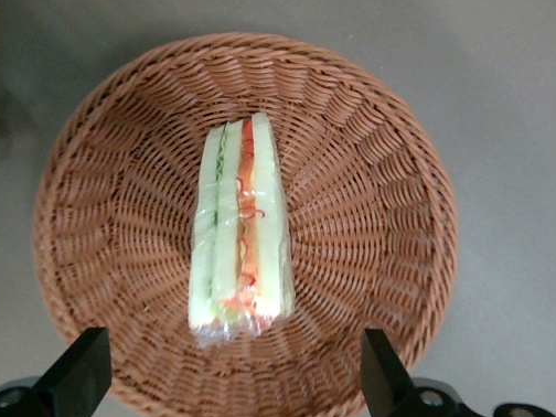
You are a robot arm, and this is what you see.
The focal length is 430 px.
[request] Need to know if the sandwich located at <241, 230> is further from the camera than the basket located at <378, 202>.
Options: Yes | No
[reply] No
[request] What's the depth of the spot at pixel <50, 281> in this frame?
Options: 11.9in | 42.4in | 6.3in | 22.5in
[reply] 11.9in
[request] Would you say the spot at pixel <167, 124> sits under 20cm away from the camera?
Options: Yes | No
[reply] No
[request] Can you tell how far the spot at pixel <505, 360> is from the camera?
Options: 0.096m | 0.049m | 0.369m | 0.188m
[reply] 0.369m
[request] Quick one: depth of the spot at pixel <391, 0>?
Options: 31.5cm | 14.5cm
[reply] 31.5cm
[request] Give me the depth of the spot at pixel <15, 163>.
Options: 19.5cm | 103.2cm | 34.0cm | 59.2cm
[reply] 34.0cm
